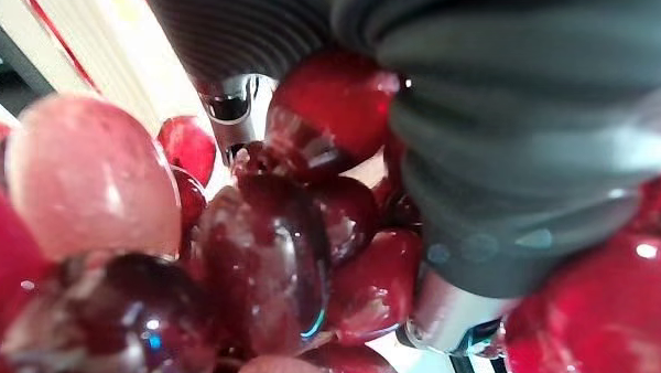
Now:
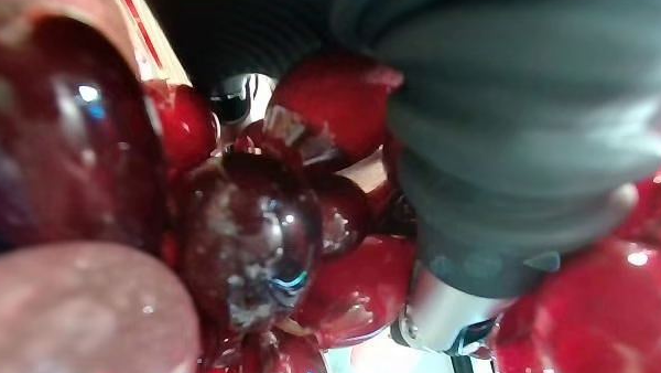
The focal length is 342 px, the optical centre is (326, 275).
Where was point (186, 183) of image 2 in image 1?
on the gripper
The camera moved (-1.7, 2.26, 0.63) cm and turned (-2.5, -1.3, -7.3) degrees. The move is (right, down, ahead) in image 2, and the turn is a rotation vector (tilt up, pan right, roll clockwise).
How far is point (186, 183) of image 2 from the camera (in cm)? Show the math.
Match in image 1: it moves with the camera, so can't triangulate
Depth ≈ 6.2 cm
